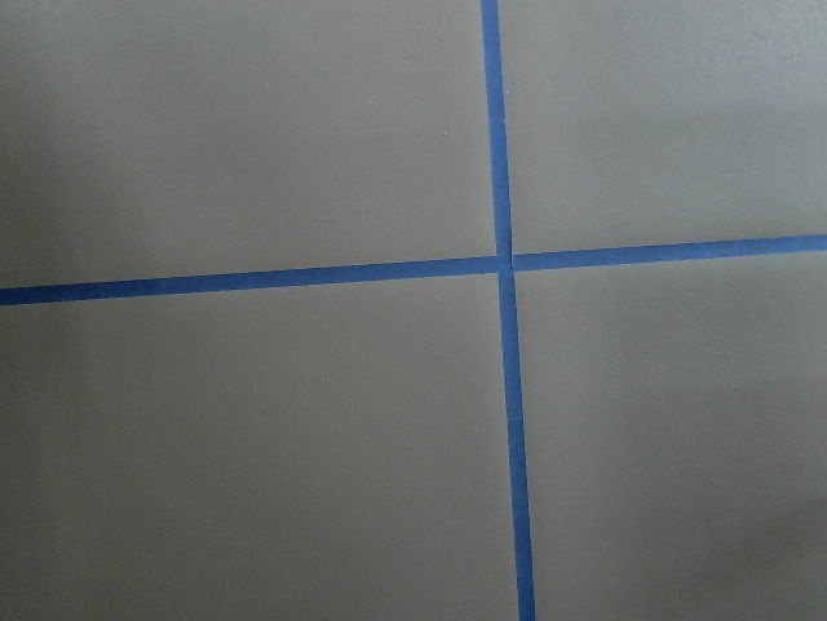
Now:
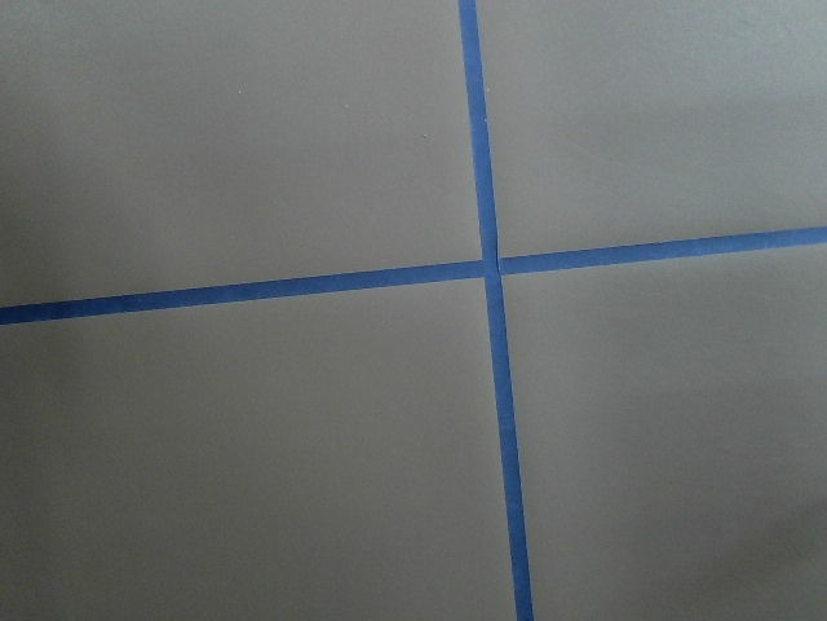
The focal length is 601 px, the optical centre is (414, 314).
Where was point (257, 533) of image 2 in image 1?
[269, 515]
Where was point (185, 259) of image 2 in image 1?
[208, 246]
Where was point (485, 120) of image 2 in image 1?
[503, 121]
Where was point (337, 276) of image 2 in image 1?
[355, 267]
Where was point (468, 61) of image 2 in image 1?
[488, 63]
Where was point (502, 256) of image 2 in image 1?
[515, 253]
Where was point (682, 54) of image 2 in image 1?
[696, 64]
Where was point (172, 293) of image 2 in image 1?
[194, 278]
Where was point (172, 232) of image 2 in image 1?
[196, 219]
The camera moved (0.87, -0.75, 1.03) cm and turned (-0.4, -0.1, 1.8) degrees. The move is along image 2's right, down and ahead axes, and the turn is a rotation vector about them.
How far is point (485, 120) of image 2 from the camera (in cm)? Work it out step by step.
Match in image 1: (503, 121)
Lens distortion: small
Corrected for the turn = (503, 121) rotated by (0.4, 0.1, -1.8) degrees = (498, 114)
Parallax in x = 498 - 485 = 13 px
Pixels from centre = 498 - 414 = 84 px
Depth = (focal length * move right - pixels from centre * move ahead) / parallax = (601 * 0.87 - 84 * 1.03) / 13 = (522.87 - 86.52) / 13 = 436.35 / 13 = 33.6 cm
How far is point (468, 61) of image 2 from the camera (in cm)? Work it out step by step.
Match in image 1: (488, 63)
Lens distortion: small
Corrected for the turn = (488, 63) rotated by (0.4, 0.1, -1.8) degrees = (481, 56)
Parallax in x = 481 - 468 = 13 px
Pixels from centre = 481 - 414 = 67 px
Depth = (focal length * move right - pixels from centre * move ahead) / parallax = (601 * 0.87 - 67 * 1.03) / 13 = (522.87 - 69.01) / 13 = 453.86 / 13 = 34.9 cm
